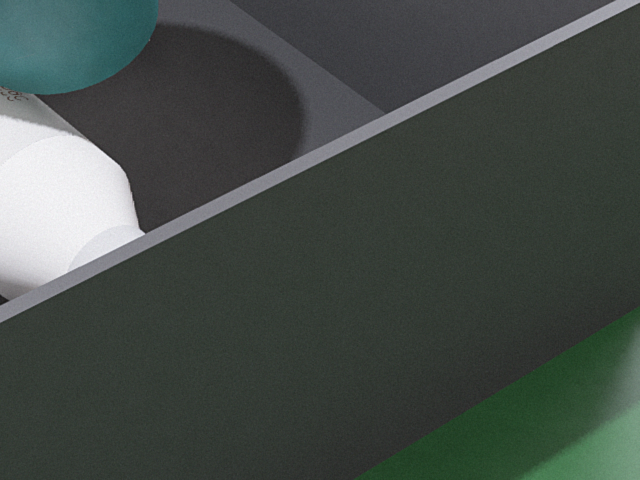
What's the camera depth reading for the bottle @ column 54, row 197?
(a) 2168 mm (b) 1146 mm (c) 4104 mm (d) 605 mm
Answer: (d)
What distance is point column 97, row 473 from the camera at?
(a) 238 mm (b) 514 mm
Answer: (b)
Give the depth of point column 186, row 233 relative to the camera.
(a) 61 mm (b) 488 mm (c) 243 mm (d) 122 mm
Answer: (b)
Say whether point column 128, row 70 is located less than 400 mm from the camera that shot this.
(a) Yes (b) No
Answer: (b)
